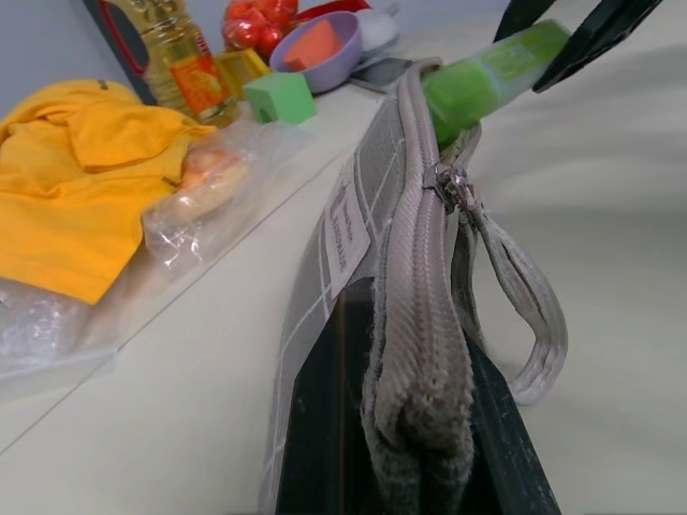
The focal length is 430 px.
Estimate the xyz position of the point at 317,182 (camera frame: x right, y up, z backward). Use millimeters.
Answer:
(-21, 63, -353)

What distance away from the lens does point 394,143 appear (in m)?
0.112

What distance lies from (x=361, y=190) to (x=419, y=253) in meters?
0.062

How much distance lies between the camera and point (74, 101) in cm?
37.4

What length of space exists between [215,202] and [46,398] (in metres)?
0.176

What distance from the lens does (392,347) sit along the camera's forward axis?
0.061 meters

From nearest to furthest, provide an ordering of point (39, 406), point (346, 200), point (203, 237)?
point (346, 200) → point (39, 406) → point (203, 237)

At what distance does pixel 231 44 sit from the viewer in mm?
618

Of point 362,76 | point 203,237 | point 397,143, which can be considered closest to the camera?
point 397,143

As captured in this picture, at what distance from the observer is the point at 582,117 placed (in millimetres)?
271

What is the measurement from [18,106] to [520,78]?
1.340ft

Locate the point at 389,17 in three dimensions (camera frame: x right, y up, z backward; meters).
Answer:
(0.070, 0.367, -0.641)

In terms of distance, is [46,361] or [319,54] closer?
[46,361]

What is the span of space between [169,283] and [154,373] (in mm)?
86

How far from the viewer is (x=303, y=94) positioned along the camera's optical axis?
1.645 ft

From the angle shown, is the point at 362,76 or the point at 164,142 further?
the point at 362,76

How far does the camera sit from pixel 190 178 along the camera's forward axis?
34.5 cm

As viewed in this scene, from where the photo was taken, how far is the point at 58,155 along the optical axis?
346 millimetres

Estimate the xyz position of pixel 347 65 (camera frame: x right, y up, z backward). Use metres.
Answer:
(0.006, 0.255, -0.558)

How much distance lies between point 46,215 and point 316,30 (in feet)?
1.475

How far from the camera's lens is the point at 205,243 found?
319 millimetres

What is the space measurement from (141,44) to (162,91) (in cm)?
6.2

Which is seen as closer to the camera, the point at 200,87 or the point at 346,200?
the point at 346,200
